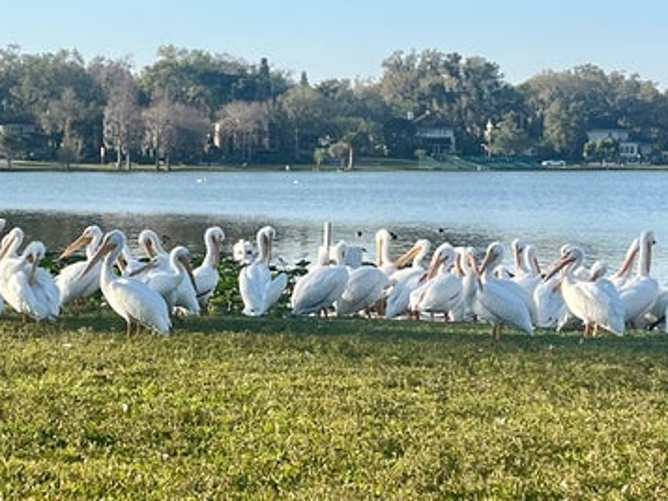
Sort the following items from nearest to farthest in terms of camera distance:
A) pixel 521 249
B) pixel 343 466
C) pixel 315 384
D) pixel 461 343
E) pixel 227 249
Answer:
1. pixel 343 466
2. pixel 315 384
3. pixel 461 343
4. pixel 521 249
5. pixel 227 249

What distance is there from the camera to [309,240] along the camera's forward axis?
38.3 m

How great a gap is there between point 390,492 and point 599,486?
1.05 meters

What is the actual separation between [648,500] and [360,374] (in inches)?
158

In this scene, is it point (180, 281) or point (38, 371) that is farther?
point (180, 281)

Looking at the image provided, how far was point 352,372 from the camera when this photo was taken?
35.5 feet

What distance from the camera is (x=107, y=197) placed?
6519 centimetres

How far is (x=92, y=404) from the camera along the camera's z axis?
358 inches

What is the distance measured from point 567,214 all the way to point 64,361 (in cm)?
4436

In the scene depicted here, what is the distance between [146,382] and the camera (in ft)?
33.2

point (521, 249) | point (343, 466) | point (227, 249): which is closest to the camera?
point (343, 466)

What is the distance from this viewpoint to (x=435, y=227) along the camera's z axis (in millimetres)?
45531

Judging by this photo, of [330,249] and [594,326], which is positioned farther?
[330,249]

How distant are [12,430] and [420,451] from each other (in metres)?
2.31

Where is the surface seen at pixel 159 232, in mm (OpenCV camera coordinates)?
(-4836, -494, 40469)

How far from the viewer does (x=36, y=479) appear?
7.06 meters

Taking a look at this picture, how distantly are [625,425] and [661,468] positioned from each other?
1.20m

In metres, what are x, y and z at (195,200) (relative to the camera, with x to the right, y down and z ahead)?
(-5.84, -2.09, 61.47)

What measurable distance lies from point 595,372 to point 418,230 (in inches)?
1277

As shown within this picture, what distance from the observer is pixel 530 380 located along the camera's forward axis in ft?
35.1

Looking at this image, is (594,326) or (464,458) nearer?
(464,458)

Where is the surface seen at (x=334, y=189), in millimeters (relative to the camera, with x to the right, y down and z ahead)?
(0, -3166, 75812)

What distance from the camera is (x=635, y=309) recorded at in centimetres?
1555
